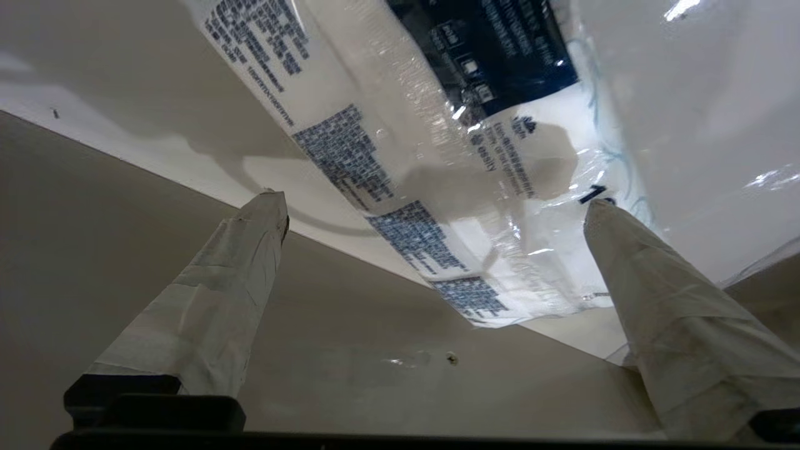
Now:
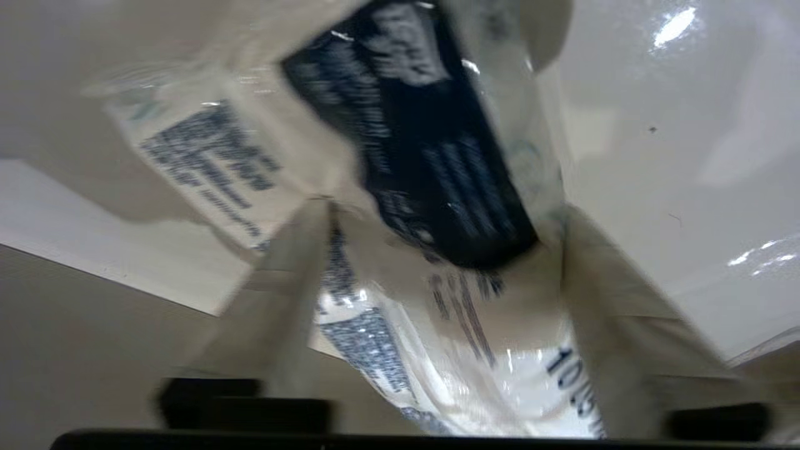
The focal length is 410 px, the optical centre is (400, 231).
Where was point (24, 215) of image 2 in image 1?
[125, 114]
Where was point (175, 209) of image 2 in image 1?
[253, 108]
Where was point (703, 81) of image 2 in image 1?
out of view
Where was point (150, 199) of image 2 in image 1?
[233, 98]
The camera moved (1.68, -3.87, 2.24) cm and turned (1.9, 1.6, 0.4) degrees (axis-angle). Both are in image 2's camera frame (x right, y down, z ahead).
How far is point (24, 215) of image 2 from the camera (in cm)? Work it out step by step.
Same point in image 1: (125, 114)
Lens distortion: small
Corrected for the turn = (125, 114) rotated by (-1.9, -1.6, -0.4) degrees = (110, 128)
Parallax in y = 128 - 215 = -87 px
Pixels from centre = 128 - 231 = -103 px
Depth = (focal length × move down - pixels from centre × move ahead) / parallax = (410 × (-3.87) - (-103) × 2.24) / (-87) = (-1586.7 - (-230.72)) / (-87) = -1355.98 / (-87) = 15.6 cm
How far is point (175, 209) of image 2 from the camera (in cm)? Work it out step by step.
Same point in image 1: (253, 108)
Lens distortion: small
Corrected for the turn = (253, 108) rotated by (-1.9, -1.6, -0.4) degrees = (241, 123)
Parallax in y = 123 - 209 = -86 px
Pixels from centre = 123 - 231 = -108 px
Depth = (focal length × move down - pixels from centre × move ahead) / parallax = (410 × (-3.87) - (-108) × 2.24) / (-86) = (-1586.7 - (-241.92)) / (-86) = -1344.78 / (-86) = 15.6 cm
